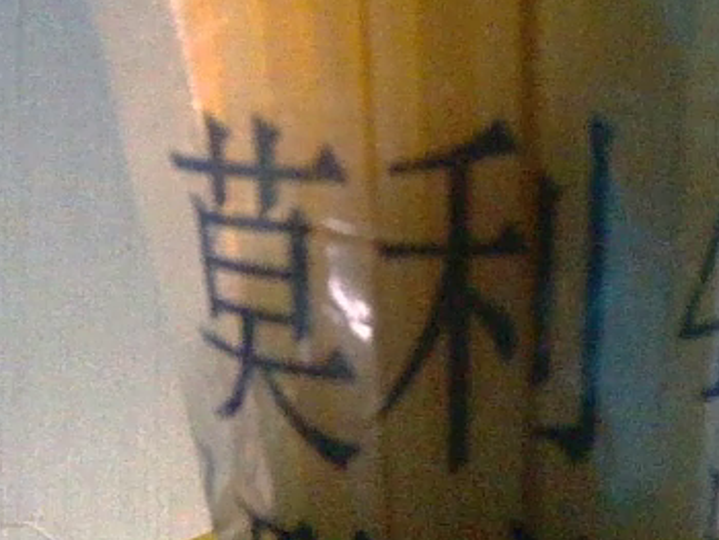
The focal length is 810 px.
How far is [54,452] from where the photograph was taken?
0.406 ft

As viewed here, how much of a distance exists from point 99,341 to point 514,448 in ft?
0.284

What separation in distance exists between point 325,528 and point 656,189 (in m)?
0.031

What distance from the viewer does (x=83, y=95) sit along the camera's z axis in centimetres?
12.3

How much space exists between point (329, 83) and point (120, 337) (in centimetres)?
8.4

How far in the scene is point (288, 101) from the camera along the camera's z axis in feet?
0.162

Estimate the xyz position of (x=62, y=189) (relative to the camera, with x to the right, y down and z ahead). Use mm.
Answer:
(-43, -12, 123)

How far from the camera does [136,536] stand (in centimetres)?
12.3

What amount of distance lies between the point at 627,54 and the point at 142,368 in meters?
0.093

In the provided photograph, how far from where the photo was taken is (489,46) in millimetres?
46

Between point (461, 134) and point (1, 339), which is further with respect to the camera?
point (1, 339)

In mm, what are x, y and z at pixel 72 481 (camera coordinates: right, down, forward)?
(-41, 31, 124)

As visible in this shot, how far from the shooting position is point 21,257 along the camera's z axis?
0.124 m

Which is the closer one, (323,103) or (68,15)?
(323,103)

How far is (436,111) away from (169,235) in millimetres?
81

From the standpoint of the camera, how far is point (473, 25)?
0.046 metres

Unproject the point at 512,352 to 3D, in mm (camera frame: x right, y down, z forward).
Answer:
(9, 5, 49)

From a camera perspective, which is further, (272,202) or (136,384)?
(136,384)

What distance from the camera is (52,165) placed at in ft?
0.405

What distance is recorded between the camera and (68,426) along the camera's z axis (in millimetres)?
123
